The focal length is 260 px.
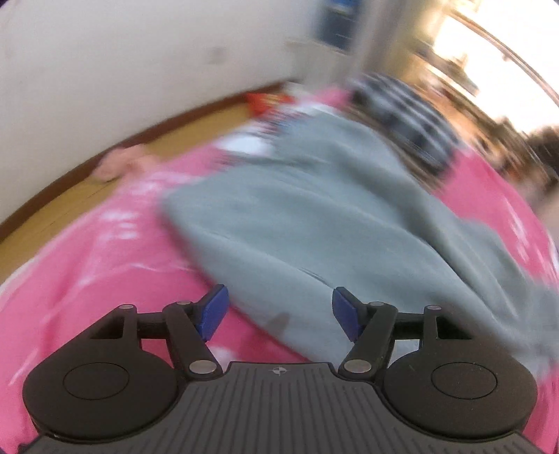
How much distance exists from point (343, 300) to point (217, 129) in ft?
3.68

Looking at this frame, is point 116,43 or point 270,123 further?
point 116,43

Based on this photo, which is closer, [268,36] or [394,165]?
[394,165]

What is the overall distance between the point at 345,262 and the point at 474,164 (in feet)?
1.73

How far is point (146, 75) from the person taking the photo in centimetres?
74.7

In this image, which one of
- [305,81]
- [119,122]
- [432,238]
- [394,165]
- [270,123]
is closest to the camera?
[432,238]

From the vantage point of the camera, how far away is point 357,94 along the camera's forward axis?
418mm

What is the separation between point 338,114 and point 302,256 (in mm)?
332

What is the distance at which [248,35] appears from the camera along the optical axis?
92.1 cm

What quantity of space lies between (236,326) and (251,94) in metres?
1.24

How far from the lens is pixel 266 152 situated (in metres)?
0.35

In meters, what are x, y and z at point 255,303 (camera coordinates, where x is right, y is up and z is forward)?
(-0.020, -0.063, 0.211)

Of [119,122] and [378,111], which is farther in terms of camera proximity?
[119,122]

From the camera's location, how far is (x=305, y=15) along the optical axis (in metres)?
1.02

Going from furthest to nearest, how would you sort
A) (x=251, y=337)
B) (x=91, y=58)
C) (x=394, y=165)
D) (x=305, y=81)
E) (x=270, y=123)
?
1. (x=305, y=81)
2. (x=91, y=58)
3. (x=270, y=123)
4. (x=394, y=165)
5. (x=251, y=337)

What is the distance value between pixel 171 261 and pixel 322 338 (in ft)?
0.51

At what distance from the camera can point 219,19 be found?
2.509ft

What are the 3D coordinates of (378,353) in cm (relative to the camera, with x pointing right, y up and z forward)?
(2.8, -3.6, 6.6)

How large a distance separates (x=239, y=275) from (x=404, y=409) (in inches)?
7.25

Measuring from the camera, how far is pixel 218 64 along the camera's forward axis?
3.104ft

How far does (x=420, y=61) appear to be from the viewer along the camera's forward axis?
1.51 metres

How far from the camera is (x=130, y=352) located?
2.37 inches

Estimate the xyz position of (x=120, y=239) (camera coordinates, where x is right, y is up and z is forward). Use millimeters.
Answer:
(-168, -12, 237)
